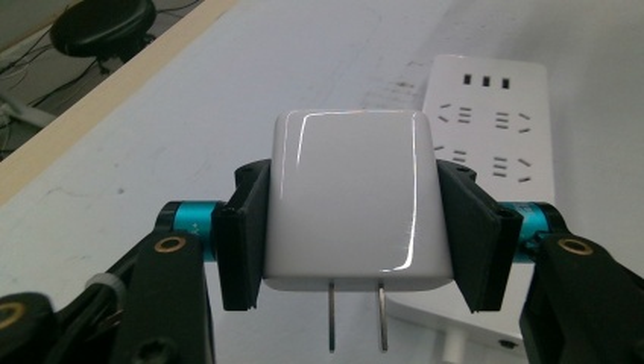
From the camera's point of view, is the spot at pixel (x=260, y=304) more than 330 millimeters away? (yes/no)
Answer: no
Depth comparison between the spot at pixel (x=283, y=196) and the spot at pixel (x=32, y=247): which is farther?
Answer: spot at pixel (x=32, y=247)
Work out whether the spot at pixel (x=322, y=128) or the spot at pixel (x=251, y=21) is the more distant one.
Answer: spot at pixel (x=251, y=21)
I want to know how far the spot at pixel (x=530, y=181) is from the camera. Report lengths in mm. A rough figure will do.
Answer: 202
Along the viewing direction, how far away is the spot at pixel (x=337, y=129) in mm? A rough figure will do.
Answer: 102
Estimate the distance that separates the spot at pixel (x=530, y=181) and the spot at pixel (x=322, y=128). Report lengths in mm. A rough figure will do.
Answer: 164
